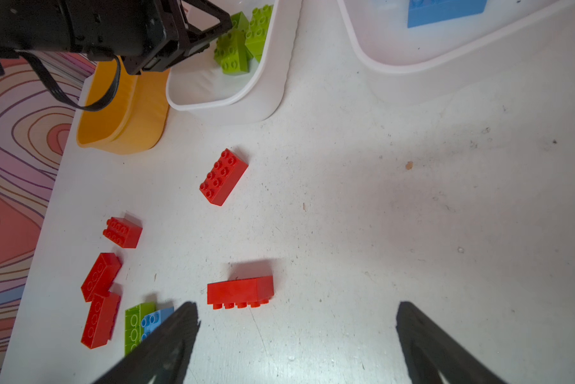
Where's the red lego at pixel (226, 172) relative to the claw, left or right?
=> Left.
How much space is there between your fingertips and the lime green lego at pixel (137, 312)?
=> 30.0 centimetres.
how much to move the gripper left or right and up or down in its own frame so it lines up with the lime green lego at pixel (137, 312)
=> Left: 20.6 centimetres, down: 17.7 centimetres.
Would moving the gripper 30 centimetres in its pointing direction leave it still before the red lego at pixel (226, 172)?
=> No.
